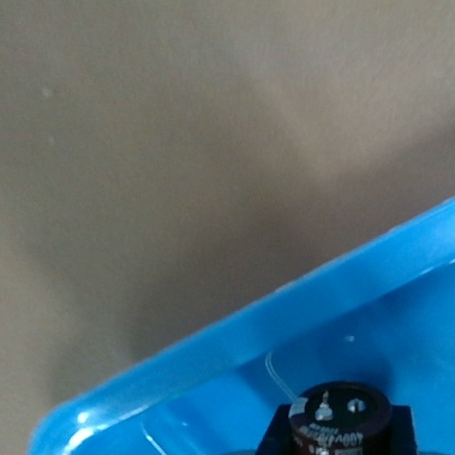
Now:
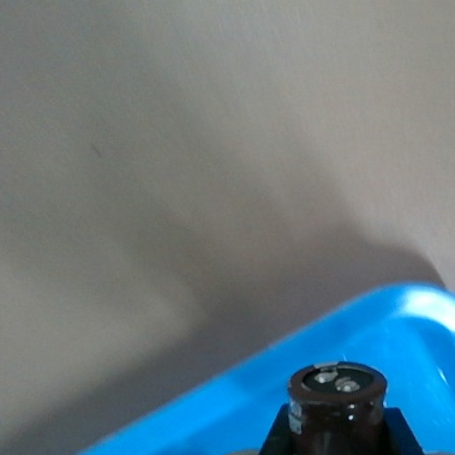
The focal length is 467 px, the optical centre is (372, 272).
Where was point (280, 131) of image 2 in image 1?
out of view
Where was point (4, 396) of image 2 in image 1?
[145, 239]
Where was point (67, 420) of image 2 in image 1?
[219, 277]
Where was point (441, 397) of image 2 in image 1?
out of view
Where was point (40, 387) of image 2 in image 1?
[187, 228]
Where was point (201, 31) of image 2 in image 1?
out of view
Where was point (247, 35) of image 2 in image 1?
out of view
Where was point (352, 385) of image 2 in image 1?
moved
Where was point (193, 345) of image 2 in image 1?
[388, 177]
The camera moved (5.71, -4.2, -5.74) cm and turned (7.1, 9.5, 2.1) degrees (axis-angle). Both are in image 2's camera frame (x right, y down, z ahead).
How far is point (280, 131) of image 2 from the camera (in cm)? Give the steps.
In image 1: out of view, so can't triangulate
Depth by eye ~ 18.1 cm
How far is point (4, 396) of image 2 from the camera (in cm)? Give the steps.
In image 1: (145, 239)
Lens distortion: too large to triangulate
Depth by eye ~ 19.3 cm
